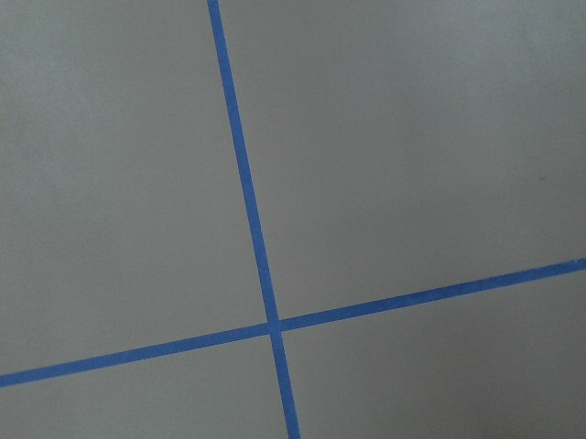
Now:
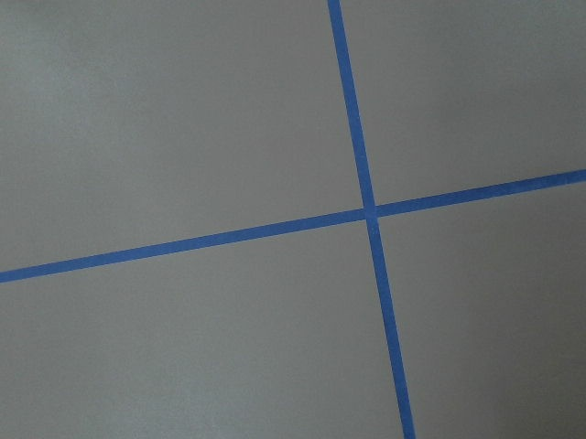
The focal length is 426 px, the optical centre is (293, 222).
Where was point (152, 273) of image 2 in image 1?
[50, 396]
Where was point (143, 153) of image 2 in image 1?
[48, 270]
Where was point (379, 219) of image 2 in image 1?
[282, 334]
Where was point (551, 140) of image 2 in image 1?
[438, 255]
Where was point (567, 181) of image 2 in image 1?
[456, 293]
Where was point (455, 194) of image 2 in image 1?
[354, 307]
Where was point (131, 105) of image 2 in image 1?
[39, 223]
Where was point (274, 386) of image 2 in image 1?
out of view
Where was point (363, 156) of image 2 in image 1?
[265, 272]
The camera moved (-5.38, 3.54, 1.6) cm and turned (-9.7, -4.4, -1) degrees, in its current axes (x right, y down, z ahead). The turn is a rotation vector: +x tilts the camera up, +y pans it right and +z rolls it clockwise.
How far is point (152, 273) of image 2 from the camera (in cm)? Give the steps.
In image 1: (50, 396)
Lens distortion: small
Corrected for the turn = (50, 396) rotated by (9.7, 4.4, 1) degrees = (100, 308)
Shift in x = 100 - 152 = -52 px
Pixels from centre = 100 - 293 = -193 px
Depth = (focal length * move right - pixels from centre * move ahead) / shift = (426 * (-5.38) - (-193) * 1.6) / (-52) = (-2291.88 - (-308.8)) / (-52) = -1983.08 / (-52) = 38.1 cm
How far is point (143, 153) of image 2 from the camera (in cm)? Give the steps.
In image 1: (48, 270)
Lens distortion: small
Corrected for the turn = (48, 270) rotated by (9.7, 4.4, 1) degrees = (90, 193)
Shift in x = 90 - 143 = -53 px
Pixels from centre = 90 - 293 = -203 px
Depth = (focal length * move right - pixels from centre * move ahead) / shift = (426 * (-5.38) - (-203) * 1.6) / (-53) = (-2291.88 - (-324.8)) / (-53) = -1967.08 / (-53) = 37.1 cm
